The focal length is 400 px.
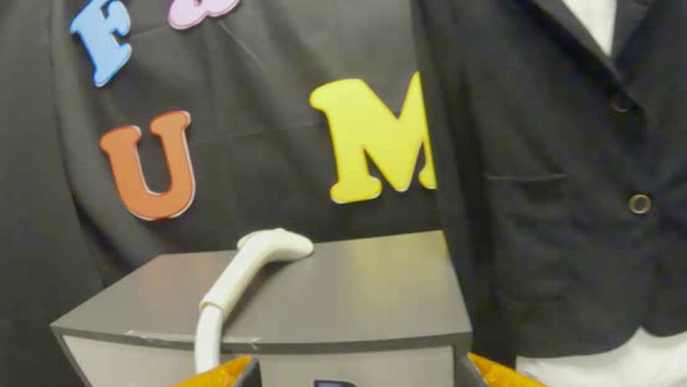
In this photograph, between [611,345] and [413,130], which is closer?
[611,345]

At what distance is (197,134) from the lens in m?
0.93

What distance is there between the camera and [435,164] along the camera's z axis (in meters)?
0.50

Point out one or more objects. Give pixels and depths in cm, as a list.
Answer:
- white shirt [632,375]: 37.0 cm
- grey cabinet [358,337]: 32.7 cm
- black jacket [581,125]: 37.4 cm
- garment steamer [251,256]: 49.0 cm

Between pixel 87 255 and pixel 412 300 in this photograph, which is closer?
pixel 412 300

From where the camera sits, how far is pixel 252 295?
457 mm

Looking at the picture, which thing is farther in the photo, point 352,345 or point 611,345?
point 611,345

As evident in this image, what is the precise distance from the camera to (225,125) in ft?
3.01

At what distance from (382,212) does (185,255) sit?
455mm

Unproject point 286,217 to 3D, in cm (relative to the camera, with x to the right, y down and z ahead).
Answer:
(-13.8, 6.6, 95.7)

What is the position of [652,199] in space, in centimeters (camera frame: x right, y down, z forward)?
(34.5, 0.4, 35.1)

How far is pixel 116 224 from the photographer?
985 mm

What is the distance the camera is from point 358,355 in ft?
1.08

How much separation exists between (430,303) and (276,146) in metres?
0.65

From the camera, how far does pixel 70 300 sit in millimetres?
916

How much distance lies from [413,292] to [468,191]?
0.544 feet

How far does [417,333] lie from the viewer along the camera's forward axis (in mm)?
317

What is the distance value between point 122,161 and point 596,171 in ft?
3.46
